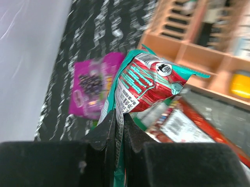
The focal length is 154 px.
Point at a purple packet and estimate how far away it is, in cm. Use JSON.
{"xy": [92, 84], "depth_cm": 34.0}
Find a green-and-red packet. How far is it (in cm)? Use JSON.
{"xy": [152, 78], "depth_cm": 10.7}
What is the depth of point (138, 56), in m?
0.127
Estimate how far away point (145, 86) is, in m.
0.108
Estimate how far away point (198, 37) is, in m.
0.320
